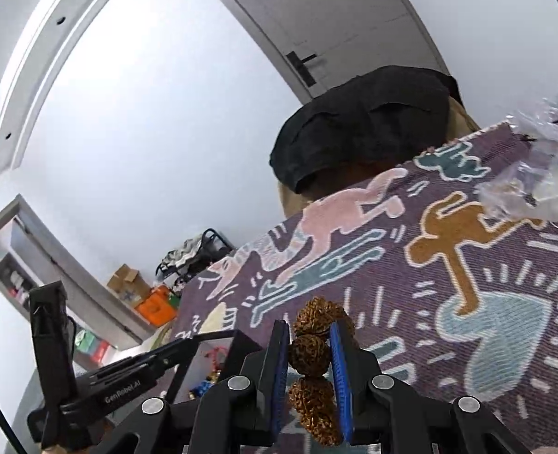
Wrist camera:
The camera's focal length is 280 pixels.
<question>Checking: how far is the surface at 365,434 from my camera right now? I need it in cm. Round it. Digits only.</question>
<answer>6</answer>
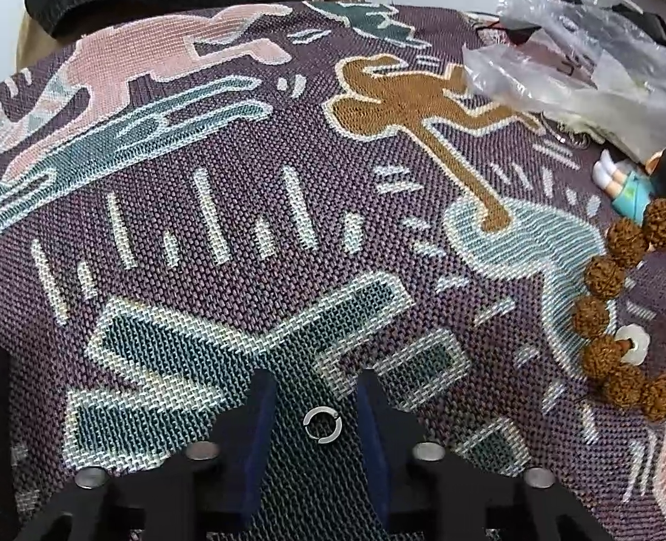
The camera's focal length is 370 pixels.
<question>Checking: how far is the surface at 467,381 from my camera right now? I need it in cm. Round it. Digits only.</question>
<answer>14</answer>
